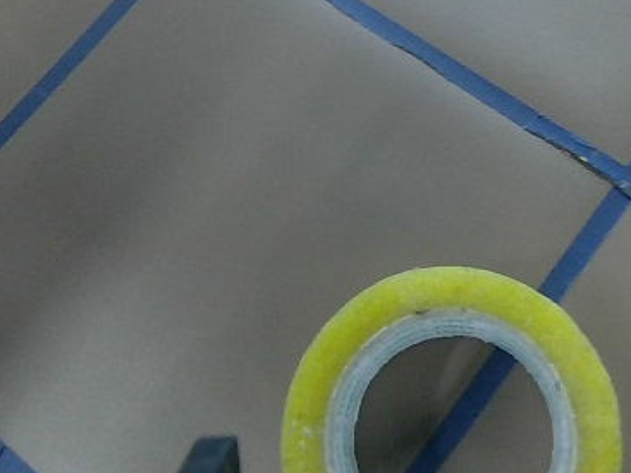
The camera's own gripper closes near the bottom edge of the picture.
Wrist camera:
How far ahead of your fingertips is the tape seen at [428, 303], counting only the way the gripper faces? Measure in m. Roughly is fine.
0.12 m
